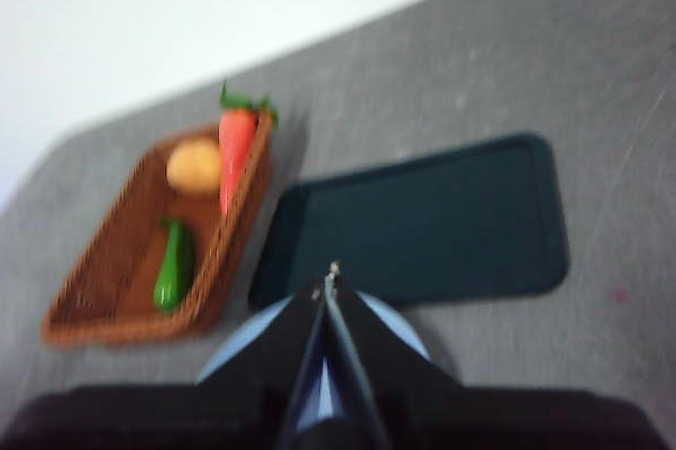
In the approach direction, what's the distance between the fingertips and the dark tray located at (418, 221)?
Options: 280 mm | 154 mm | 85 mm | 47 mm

280 mm

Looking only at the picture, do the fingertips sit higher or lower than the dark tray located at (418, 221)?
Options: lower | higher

lower

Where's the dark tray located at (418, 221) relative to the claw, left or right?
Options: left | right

right

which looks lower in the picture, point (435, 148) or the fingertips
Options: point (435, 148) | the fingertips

the fingertips

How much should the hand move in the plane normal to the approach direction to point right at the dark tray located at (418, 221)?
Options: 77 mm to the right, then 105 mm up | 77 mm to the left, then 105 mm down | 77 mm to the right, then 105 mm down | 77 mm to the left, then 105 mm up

77 mm to the right, then 105 mm down

